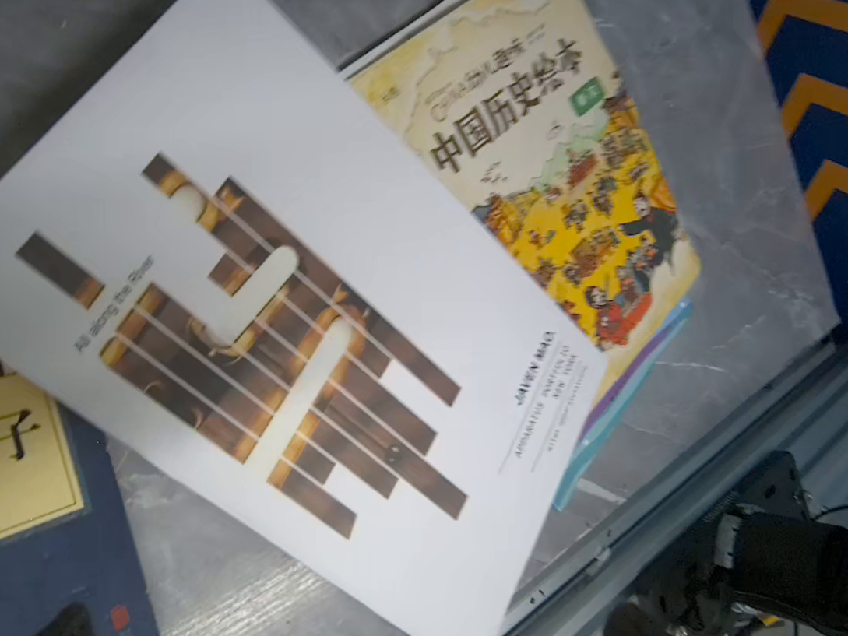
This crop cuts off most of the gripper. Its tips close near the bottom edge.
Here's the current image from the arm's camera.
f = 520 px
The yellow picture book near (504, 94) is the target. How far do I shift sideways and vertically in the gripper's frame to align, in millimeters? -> 93 millimeters to the right, 67 millimeters up.
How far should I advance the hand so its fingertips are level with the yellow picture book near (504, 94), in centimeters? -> 29 centimeters.
